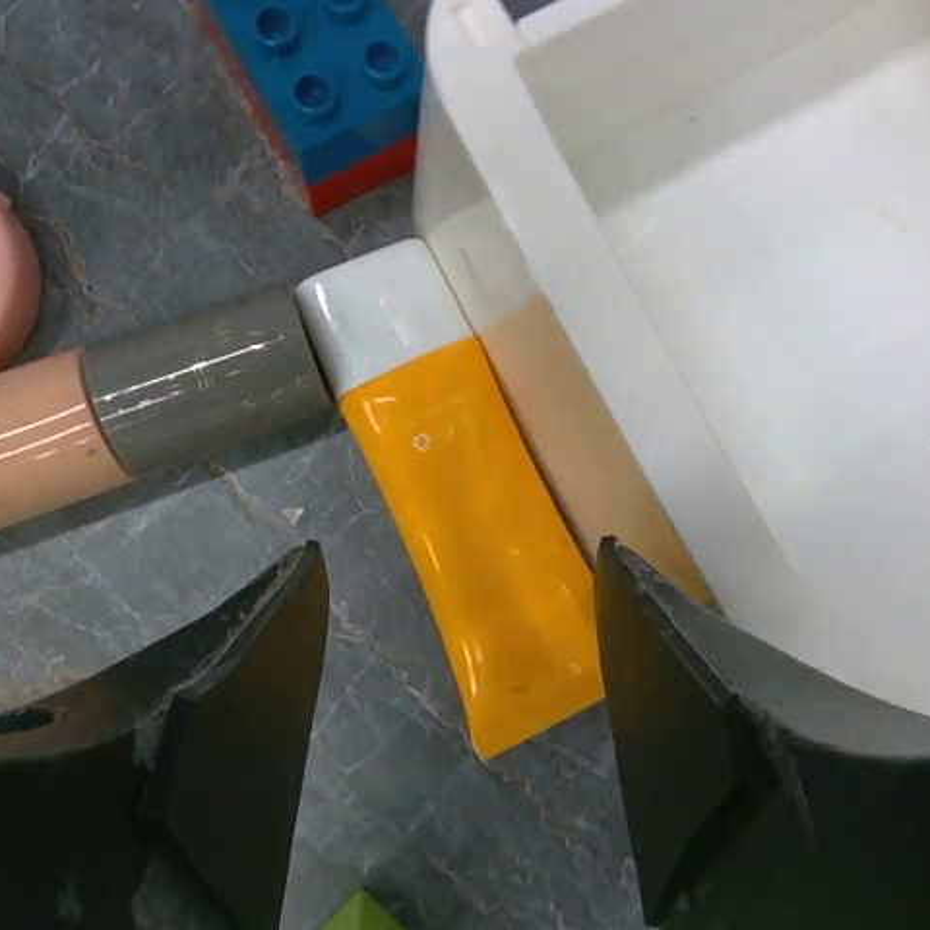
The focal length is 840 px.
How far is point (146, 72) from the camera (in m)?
0.205
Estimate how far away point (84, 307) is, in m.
0.200
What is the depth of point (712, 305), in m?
0.210
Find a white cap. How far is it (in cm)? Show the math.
Position in the image: (378, 305)
Edges: (311, 343), (443, 281)
Span in the image = √((443 − 311)² + (343 − 281)²) = 146 px
Physical span ≈ 3.3 cm
Depth = focal length × physical span / span in the image = 840 × 3.3 / 146 = 19.0 cm
